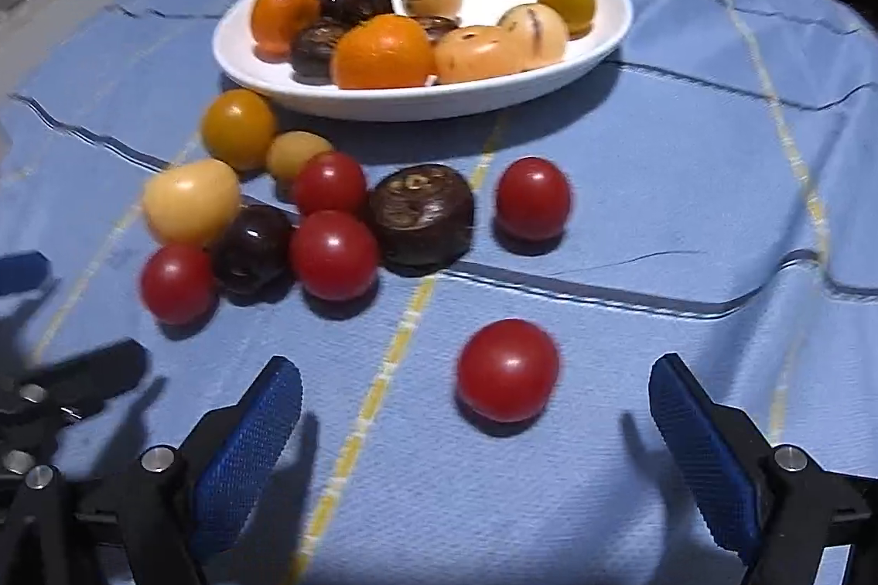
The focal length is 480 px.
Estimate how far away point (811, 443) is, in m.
0.12
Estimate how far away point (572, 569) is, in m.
0.10
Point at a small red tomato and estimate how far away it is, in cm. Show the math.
Pixel: (510, 361)
Edge pixels: (484, 417), (531, 323)
Span in pixels = sqrt((531 - 484)^2 + (417 - 323)^2) = 105 px
Real span ≈ 2.9 cm
Distance from the camera = focal length * real span / span in pixels = 480 * 2.9 / 105 = 13.3 cm
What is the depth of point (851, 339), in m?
0.14
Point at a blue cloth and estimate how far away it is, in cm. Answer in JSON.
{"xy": [785, 215], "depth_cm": 18.5}
